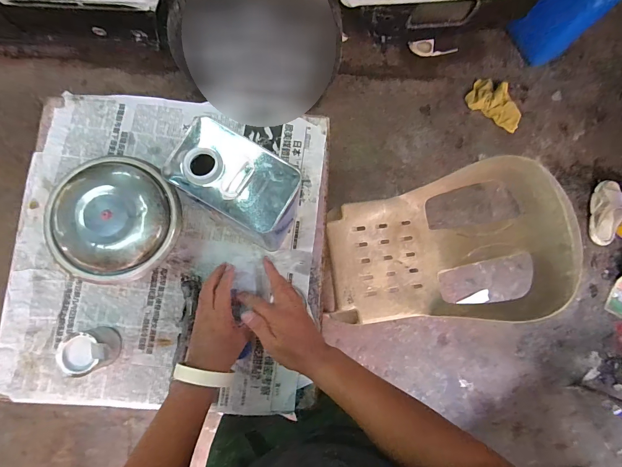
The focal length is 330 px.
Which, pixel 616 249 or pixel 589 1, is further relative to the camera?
pixel 616 249

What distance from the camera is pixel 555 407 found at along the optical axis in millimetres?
1478

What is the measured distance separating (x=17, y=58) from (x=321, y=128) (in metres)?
1.78

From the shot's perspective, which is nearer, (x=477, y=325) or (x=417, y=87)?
(x=477, y=325)

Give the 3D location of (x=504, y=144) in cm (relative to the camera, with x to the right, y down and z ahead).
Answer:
(97.4, -44.8, 164.2)

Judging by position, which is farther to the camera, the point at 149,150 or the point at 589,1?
the point at 589,1

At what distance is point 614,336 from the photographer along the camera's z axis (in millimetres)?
1501

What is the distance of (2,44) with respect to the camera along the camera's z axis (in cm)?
159.0

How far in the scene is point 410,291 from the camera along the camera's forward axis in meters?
1.04

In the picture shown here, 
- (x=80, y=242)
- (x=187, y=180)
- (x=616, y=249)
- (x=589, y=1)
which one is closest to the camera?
(x=187, y=180)

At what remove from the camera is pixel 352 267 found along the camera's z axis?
1.02 m

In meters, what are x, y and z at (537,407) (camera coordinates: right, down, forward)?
(1.032, 0.796, 1.493)

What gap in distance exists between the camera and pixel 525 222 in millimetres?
761

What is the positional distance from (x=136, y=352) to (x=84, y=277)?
0.18 meters

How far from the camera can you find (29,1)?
1.06 m

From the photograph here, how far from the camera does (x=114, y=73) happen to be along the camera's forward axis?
1523mm

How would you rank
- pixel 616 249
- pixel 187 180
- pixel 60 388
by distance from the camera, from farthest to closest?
1. pixel 616 249
2. pixel 60 388
3. pixel 187 180

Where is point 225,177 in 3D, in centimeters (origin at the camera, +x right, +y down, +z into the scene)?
(-11.4, -7.4, 43.2)

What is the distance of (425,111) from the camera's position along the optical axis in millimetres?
1597

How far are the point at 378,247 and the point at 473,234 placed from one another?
27.8 cm

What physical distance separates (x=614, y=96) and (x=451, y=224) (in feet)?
3.50

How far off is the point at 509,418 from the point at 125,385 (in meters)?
1.66

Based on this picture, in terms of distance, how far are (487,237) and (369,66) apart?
3.754 ft
